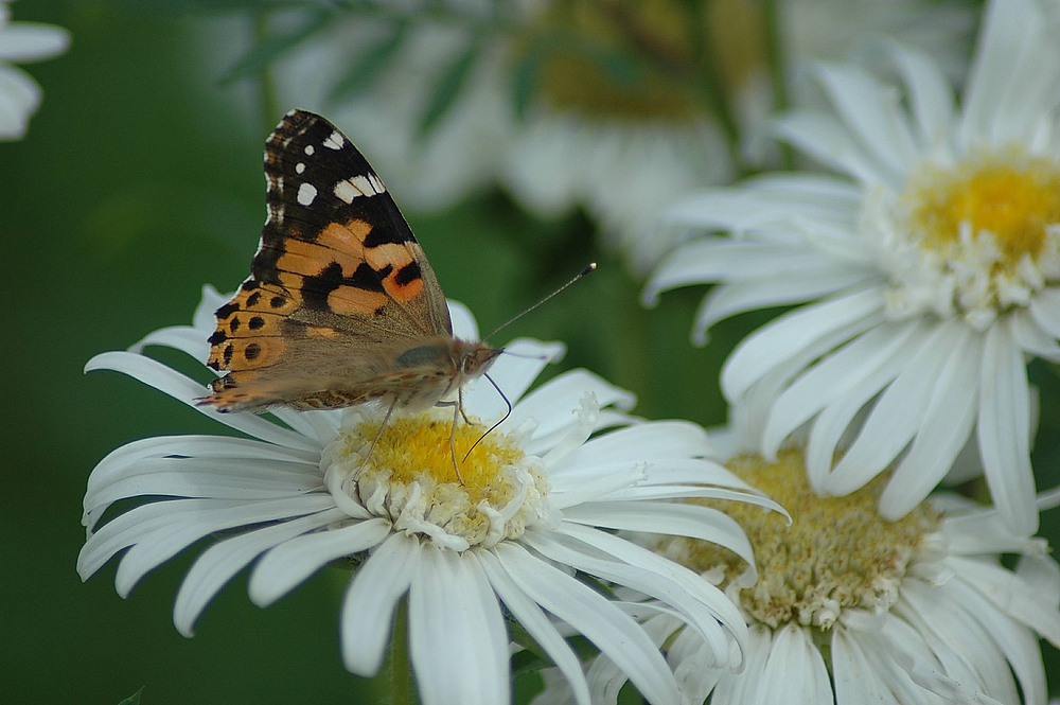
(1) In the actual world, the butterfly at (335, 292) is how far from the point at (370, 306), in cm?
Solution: ~0.4 cm
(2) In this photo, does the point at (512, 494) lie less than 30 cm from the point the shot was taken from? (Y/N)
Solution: Y
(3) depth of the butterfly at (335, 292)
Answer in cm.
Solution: ~16.2 cm
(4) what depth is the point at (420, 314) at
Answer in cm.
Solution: ~16.6 cm
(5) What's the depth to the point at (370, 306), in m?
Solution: ~0.164 m
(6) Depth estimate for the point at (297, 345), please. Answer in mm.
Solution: ~159 mm
